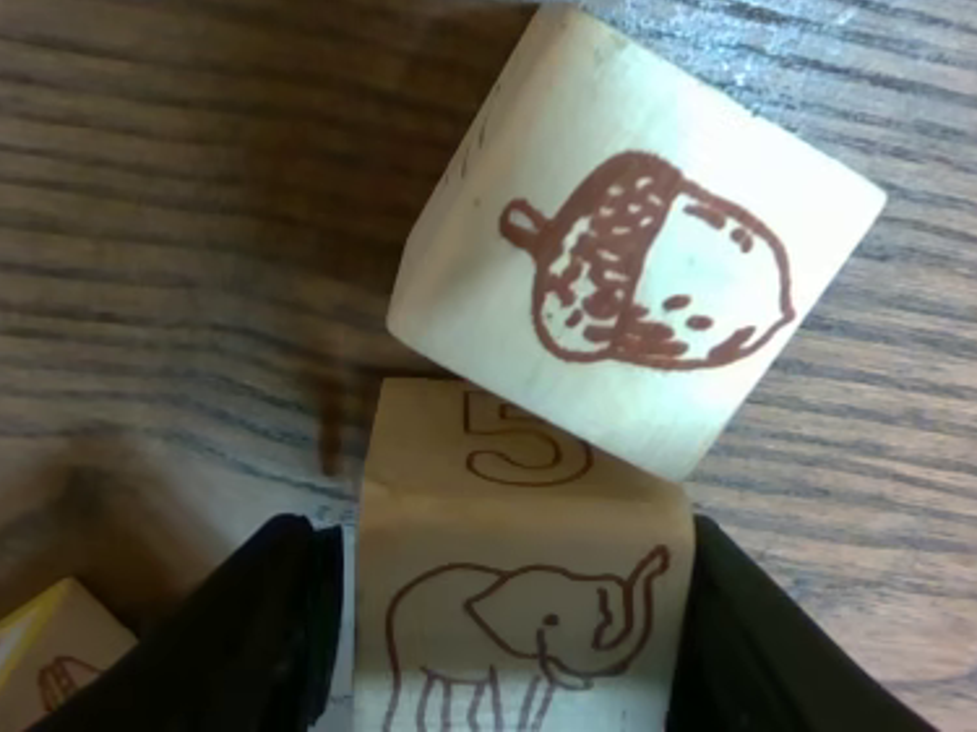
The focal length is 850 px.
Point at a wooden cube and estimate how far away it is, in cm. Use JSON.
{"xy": [524, 563], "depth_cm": 7.8}
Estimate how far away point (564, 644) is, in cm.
7.9
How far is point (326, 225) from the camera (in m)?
0.100
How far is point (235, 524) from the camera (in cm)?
11.3
